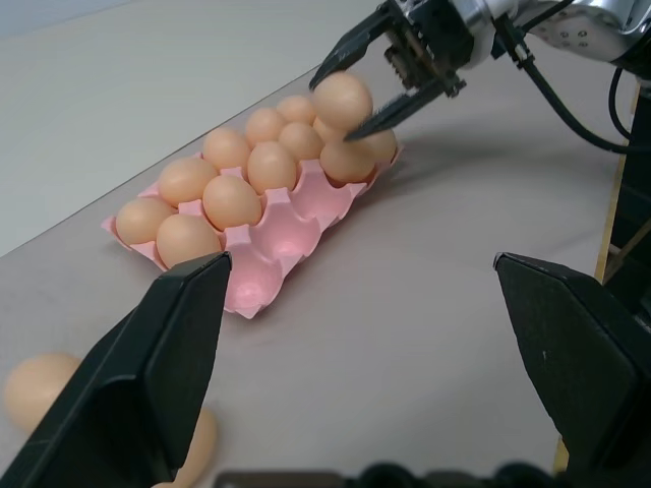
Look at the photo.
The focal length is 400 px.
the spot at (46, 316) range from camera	25.3 centimetres
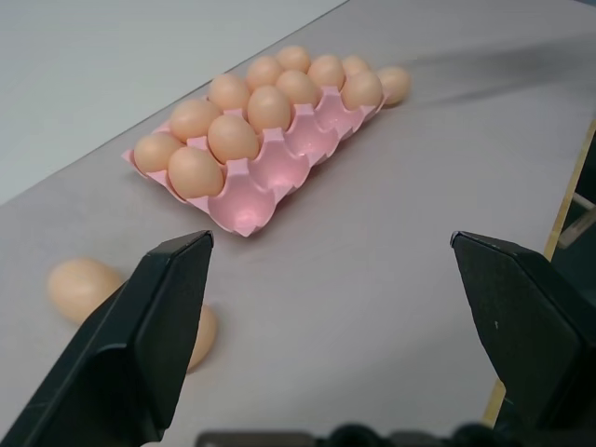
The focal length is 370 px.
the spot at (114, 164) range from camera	32.6 centimetres
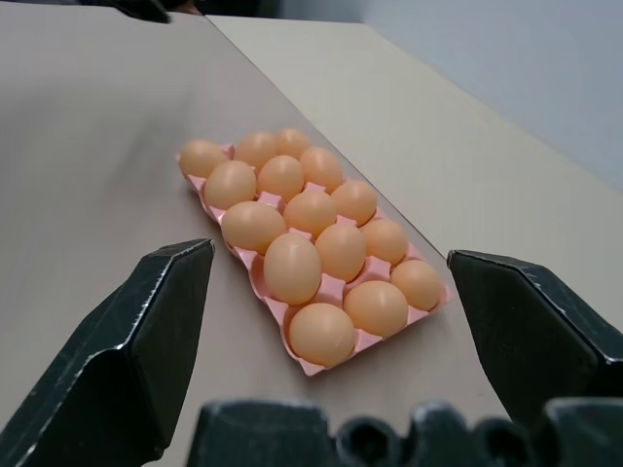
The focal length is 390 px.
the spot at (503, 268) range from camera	7.7 centimetres
